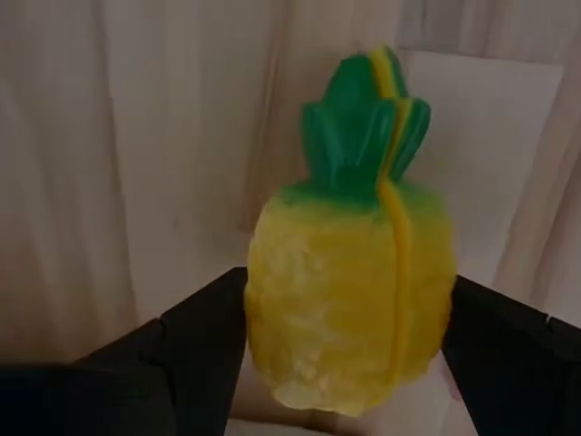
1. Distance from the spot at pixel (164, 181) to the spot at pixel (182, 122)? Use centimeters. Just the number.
1.6
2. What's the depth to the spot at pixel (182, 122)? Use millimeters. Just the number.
99
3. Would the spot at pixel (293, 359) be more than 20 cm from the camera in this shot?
no
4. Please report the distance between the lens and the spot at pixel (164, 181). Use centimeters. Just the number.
10.5
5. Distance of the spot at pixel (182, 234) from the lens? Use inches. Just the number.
4.4
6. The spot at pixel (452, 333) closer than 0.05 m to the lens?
no
